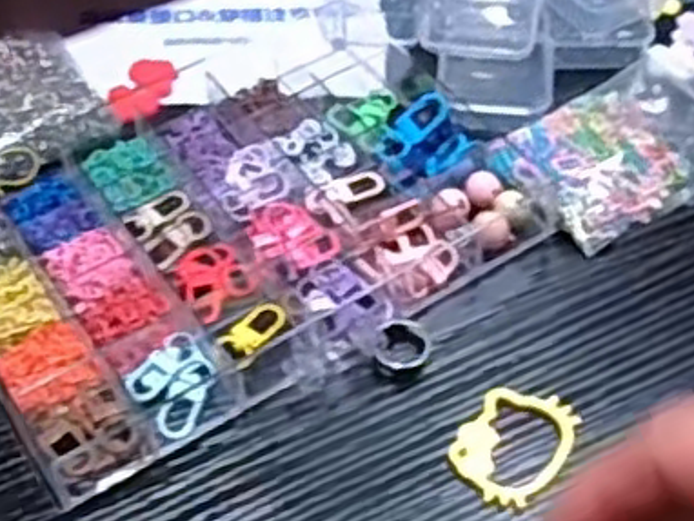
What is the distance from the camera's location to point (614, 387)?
15.19 inches

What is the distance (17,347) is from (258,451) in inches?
3.75

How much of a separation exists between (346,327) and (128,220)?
0.331ft

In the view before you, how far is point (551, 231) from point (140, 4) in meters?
0.22

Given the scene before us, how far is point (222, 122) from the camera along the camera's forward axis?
460 millimetres

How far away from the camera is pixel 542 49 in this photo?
1.559 feet

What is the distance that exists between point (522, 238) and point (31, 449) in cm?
19.5

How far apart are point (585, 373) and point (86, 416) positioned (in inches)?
6.74

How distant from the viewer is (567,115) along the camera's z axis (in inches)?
17.72

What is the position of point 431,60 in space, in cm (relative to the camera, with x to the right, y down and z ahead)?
(3.4, -8.2, 47.1)

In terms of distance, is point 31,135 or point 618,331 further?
point 31,135

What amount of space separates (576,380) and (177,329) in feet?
0.46

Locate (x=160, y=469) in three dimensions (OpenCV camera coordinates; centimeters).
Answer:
(-6.2, 6.9, 36.4)

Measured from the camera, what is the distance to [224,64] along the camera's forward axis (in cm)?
48.4

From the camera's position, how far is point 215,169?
1.433ft

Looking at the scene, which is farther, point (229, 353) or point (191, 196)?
point (191, 196)

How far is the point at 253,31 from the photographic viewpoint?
0.50 metres

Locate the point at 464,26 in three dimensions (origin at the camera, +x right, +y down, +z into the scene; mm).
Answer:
(48, -97, 475)

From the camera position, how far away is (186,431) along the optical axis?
0.37 meters

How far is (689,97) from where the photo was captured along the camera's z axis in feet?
1.53

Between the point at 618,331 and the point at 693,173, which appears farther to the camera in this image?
the point at 693,173
